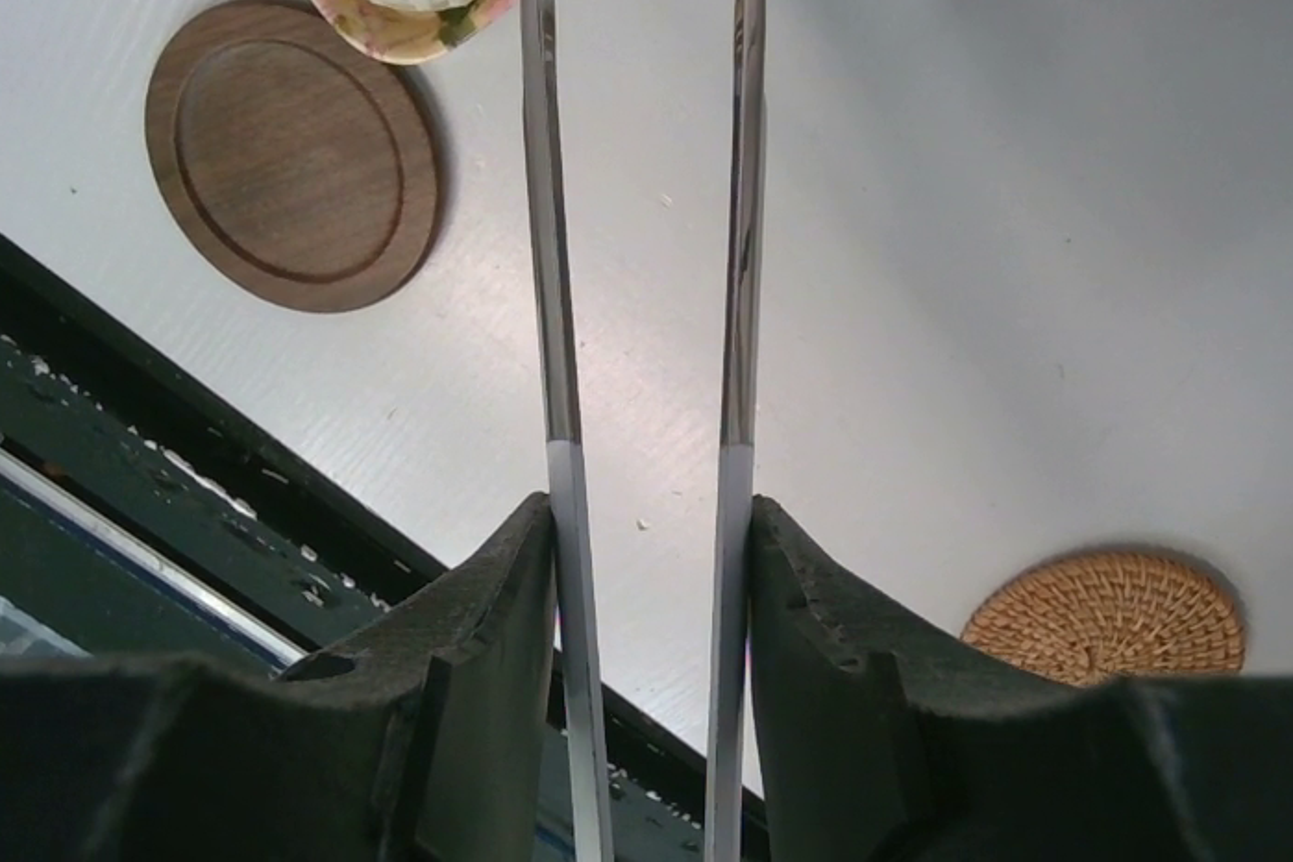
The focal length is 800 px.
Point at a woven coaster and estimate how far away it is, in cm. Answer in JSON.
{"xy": [1110, 613], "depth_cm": 28.0}
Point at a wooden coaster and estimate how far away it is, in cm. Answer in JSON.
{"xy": [289, 141], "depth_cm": 23.0}
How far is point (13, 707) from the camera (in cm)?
3.3
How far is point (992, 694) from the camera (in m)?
0.06
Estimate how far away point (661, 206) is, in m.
0.23
